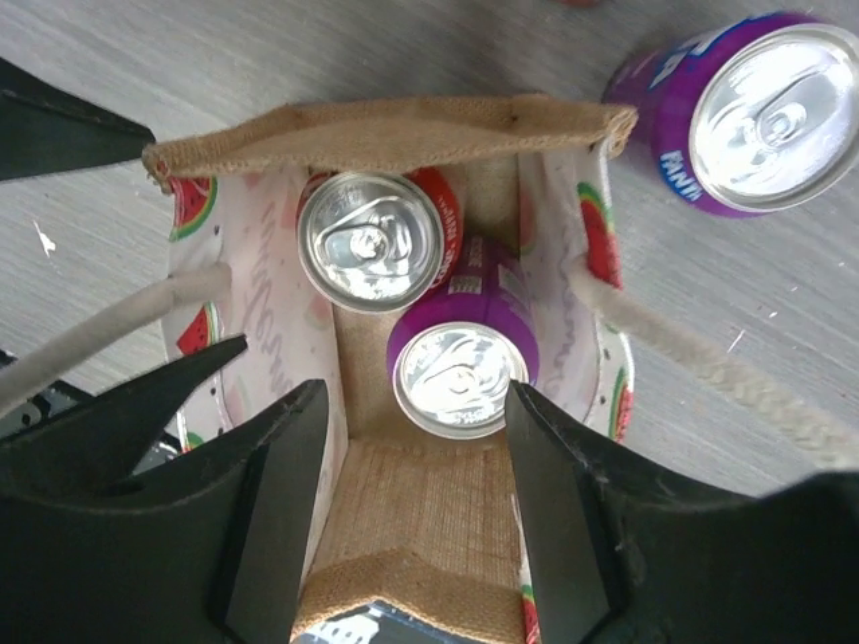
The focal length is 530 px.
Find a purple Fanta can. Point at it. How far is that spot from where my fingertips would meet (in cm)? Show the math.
Where the fingertips would meet: pixel (414, 391), depth ≈ 14.9 cm
Purple Fanta can: pixel (746, 128), depth ≈ 16.3 cm
Forward = object depth - fingertip depth = 16.3 - 14.9 = 1.4 cm
Right of the fingertips ≈ 10.4 cm
Down from the fingertips ≈ -8.0 cm
Distance = sqrt(forward^2 + right^2 + down^2) = sqrt(1.4^2 + 10.4^2 + (-8.0)^2) = 13.2 cm
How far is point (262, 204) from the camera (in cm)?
21.5
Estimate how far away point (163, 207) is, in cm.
31.5
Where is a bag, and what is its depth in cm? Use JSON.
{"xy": [419, 537], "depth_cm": 25.5}
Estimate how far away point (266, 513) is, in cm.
9.5
